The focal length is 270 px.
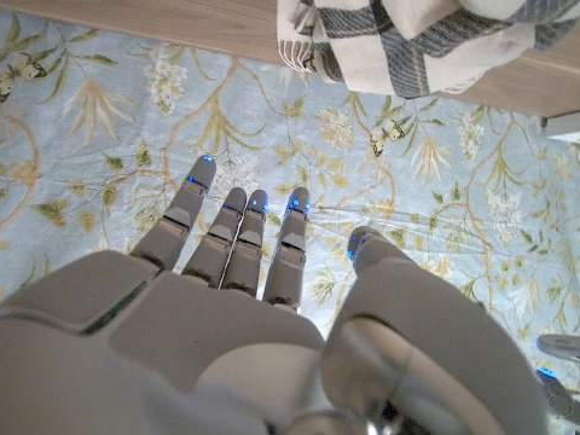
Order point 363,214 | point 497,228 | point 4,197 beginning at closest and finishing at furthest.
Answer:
point 4,197 → point 363,214 → point 497,228

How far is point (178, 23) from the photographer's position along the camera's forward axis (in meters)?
0.403

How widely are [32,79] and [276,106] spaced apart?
411 mm

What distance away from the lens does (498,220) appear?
0.735m

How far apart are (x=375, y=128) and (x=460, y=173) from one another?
0.248 meters

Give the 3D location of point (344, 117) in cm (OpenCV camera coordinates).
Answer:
(11.1, -19.1, 58.2)

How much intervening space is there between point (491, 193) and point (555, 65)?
0.285 m

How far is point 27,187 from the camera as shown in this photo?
15.92 inches

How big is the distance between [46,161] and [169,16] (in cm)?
29.8

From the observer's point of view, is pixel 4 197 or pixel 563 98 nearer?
pixel 4 197

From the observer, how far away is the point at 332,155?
0.578 m

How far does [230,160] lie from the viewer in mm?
508

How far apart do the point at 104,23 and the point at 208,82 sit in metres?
0.174

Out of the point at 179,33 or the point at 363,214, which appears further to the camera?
the point at 363,214

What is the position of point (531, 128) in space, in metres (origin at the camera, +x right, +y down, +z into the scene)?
(0.599, -0.204, 0.754)

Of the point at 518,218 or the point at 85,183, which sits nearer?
the point at 85,183

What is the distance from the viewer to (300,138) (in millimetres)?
552

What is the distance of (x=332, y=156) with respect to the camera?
1.896 ft

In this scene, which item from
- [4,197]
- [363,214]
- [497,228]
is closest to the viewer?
[4,197]

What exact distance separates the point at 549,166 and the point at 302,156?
2.240ft

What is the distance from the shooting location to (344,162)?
1.928ft

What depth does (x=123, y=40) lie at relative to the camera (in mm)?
438

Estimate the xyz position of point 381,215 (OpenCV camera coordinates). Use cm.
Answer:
(19.9, -0.2, 62.4)
